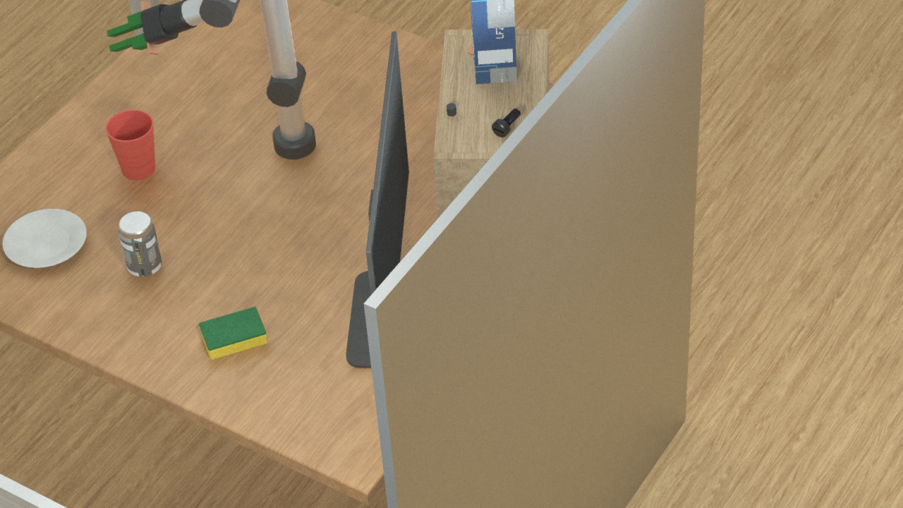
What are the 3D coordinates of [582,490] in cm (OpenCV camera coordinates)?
(25.0, 45.2, 392.3)

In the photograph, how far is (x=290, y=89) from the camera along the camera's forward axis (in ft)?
12.000

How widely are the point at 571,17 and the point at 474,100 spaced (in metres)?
1.884

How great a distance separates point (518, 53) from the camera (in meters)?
3.591

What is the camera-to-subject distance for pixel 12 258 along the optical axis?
3.609m

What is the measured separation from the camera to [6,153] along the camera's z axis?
5.076 meters

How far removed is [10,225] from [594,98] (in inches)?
43.56

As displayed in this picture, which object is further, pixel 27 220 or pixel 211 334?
pixel 27 220

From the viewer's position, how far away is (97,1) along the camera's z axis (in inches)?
216.19

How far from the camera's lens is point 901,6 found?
17.399 feet

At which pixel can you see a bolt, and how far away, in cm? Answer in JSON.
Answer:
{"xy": [505, 123], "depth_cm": 342.0}

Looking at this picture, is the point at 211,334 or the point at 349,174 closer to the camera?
the point at 211,334

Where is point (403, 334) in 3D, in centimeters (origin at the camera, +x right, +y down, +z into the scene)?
(-6.9, 11.6, 296.5)

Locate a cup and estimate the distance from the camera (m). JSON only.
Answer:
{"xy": [132, 142], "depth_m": 3.678}

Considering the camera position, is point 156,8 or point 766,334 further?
point 766,334

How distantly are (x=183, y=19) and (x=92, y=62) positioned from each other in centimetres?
180.2

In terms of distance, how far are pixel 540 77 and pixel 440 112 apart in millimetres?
191

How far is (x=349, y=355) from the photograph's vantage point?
3.413 metres

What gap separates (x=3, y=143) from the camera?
510.2 centimetres
